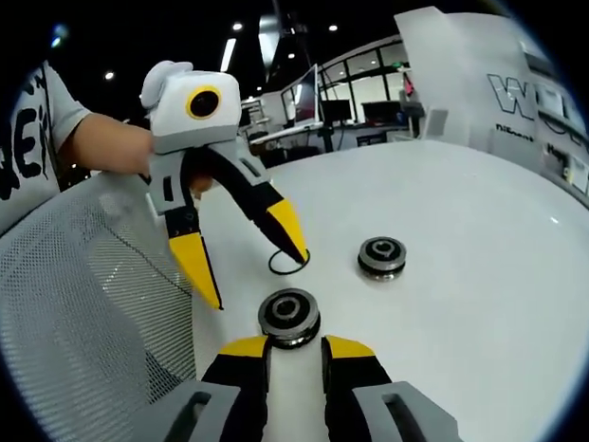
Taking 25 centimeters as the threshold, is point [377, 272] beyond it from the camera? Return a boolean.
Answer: false
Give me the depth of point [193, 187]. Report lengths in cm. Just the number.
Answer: 18.8
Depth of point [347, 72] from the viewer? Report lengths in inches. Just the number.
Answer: 124.8
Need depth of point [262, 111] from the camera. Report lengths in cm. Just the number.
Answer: 426.2
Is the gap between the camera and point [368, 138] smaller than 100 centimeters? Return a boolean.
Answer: false
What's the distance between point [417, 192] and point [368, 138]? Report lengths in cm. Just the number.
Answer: 189.2
